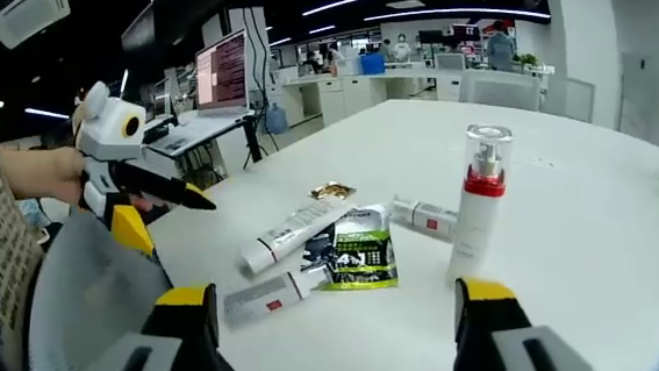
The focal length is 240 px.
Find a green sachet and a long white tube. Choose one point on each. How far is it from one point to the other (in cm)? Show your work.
Green sachet: at (362, 256), depth ≈ 29.0 cm
Long white tube: at (295, 232), depth ≈ 31.8 cm
Offset in the image plane ≈ 8.9 cm
Depth offset = 31.8 - 29.0 = 2.8 cm
Straight-line distance = √(offset in the image plane² + depth offset²) = √(8.9² + 2.8²) = 9.3 cm
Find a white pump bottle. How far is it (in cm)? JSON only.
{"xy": [478, 208], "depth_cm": 17.5}
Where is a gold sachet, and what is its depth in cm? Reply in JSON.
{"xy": [334, 190], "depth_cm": 45.3}
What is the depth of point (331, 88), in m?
2.866
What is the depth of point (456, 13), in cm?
423.0
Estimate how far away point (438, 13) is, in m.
4.377
